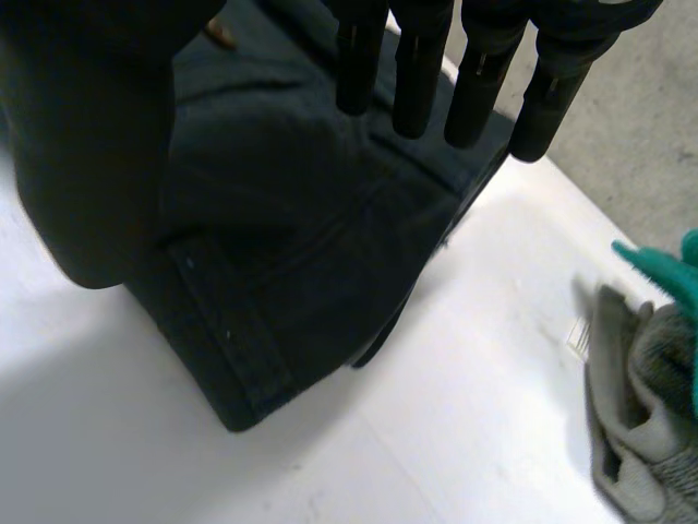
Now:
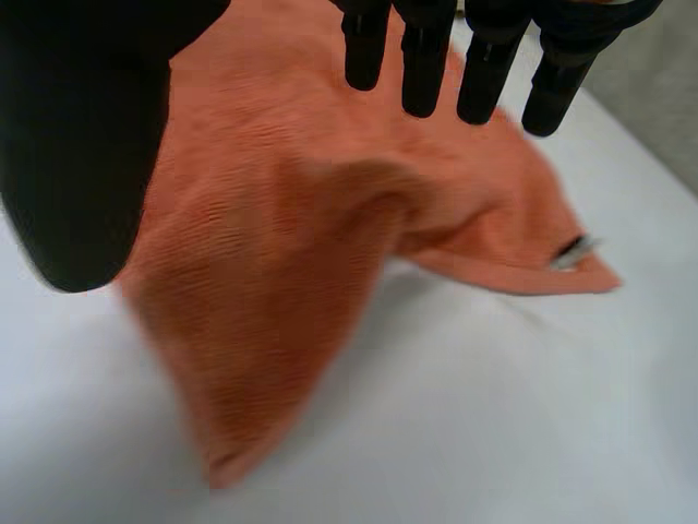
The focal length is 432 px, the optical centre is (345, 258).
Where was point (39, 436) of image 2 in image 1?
out of view
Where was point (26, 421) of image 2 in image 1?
out of view
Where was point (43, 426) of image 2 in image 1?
out of view
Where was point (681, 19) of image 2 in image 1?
out of view
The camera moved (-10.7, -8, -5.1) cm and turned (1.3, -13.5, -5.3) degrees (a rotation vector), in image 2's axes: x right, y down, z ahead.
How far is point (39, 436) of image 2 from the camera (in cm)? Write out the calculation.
Match in image 1: out of view, so can't triangulate
Depth by eye ≈ 12.6 cm
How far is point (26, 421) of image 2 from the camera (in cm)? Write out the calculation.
Match in image 1: out of view, so can't triangulate
Depth by eye ≈ 12.7 cm
